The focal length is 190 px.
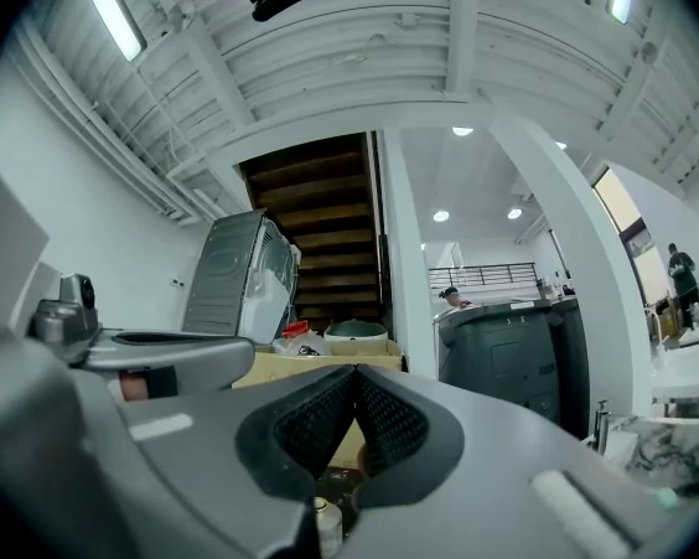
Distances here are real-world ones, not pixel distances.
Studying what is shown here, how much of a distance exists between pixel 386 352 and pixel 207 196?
91.46 inches

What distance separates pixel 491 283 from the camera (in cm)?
514.7

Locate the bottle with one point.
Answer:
[327, 526]

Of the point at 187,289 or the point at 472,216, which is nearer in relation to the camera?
the point at 187,289

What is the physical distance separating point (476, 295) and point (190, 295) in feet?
21.403

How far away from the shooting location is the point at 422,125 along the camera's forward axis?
107.1cm

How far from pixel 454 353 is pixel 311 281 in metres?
1.873

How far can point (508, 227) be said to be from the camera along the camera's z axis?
4795mm

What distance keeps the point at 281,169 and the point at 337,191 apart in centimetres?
55.6

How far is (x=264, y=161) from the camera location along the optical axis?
62.52 inches

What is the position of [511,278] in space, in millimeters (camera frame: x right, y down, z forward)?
(5303, -18, 4983)

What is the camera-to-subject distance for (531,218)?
4.177 meters

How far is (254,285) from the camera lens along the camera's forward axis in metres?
0.986

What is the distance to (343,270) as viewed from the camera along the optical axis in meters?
2.248

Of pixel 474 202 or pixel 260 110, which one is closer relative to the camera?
pixel 260 110

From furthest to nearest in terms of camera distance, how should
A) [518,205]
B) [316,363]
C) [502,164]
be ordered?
1. [518,205]
2. [502,164]
3. [316,363]

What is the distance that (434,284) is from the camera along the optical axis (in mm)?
5790

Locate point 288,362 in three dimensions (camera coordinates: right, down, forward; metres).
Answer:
(-0.166, 0.223, 0.475)
